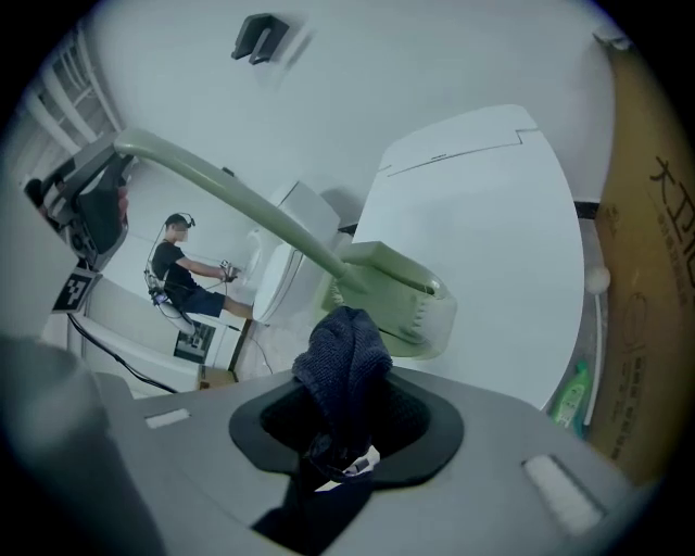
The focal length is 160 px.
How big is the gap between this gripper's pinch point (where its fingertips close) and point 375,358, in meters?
0.032

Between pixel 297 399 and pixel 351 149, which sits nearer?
pixel 297 399

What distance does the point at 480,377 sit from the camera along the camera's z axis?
0.420 feet

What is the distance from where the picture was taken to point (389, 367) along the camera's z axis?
3.52 inches

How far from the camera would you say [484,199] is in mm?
180

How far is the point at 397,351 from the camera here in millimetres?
146

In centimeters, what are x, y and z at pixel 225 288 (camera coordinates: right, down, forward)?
(-172.4, 7.0, 199.9)

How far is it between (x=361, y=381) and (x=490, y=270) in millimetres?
188

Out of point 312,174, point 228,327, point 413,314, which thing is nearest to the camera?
point 413,314

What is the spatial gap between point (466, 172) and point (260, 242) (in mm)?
1725

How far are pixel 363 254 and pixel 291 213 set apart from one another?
69.3 cm

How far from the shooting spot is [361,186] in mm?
802

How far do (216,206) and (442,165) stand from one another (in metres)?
2.554

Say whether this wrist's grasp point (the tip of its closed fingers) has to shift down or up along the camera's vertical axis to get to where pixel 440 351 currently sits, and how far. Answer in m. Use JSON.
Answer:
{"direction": "down", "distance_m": 0.022}

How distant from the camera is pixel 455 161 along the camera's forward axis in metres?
0.235

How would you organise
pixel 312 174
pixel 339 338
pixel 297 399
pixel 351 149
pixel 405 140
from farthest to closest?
pixel 312 174, pixel 351 149, pixel 405 140, pixel 339 338, pixel 297 399

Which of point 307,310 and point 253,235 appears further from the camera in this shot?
point 253,235

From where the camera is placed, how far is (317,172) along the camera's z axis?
2.636 feet

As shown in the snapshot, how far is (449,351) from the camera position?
0.161 metres

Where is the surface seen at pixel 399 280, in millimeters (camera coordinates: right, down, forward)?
(52, -3, 160)

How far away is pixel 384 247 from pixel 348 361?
10.2 centimetres

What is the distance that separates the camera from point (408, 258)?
0.154 m

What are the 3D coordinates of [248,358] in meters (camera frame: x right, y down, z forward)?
(-1.302, 0.991, 1.844)

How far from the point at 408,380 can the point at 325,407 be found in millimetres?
46

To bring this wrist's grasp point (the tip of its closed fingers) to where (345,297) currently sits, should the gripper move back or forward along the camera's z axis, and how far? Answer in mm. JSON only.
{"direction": "forward", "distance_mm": 35}

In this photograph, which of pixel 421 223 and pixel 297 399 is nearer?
pixel 297 399

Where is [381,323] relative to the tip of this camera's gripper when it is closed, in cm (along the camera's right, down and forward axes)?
(3.9, -1.6, 4.2)
